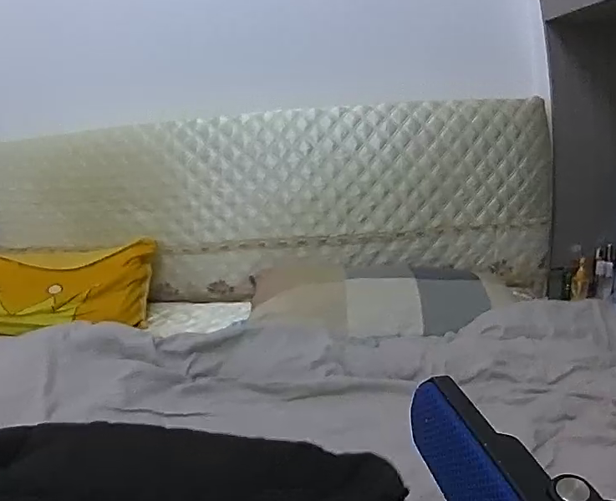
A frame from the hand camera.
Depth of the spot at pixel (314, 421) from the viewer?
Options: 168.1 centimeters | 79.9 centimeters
79.9 centimeters
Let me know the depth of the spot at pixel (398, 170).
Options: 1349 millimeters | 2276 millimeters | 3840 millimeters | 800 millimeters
1349 millimeters
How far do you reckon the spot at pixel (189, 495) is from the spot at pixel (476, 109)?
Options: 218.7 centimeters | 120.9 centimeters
120.9 centimeters
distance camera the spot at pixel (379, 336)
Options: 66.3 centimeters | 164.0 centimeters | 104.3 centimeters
104.3 centimeters
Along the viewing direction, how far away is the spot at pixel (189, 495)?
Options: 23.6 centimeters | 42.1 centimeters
42.1 centimeters
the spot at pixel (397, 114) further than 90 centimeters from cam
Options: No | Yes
Yes
